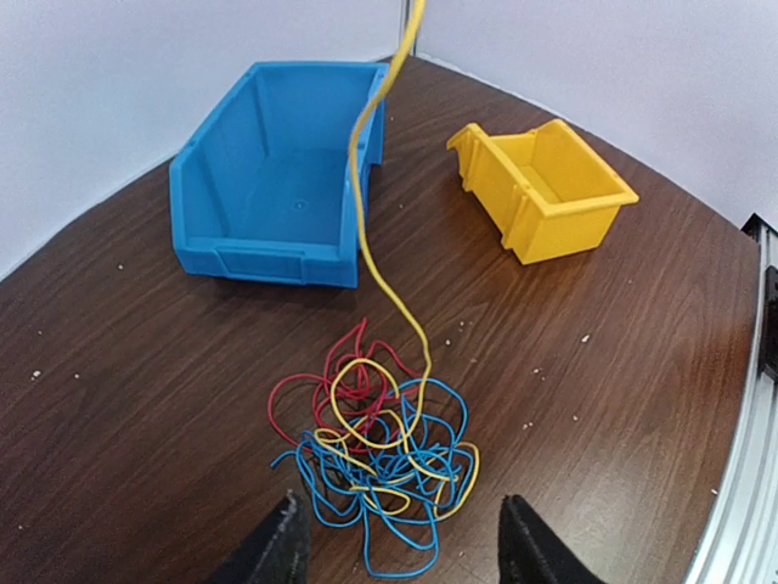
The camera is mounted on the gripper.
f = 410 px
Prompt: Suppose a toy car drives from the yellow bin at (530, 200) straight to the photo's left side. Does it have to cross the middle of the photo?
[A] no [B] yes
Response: B

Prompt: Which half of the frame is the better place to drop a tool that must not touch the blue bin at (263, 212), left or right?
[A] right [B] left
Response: A

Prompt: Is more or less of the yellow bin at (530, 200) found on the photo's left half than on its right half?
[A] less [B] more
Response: A

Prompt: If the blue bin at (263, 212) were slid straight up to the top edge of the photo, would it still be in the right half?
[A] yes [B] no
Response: B

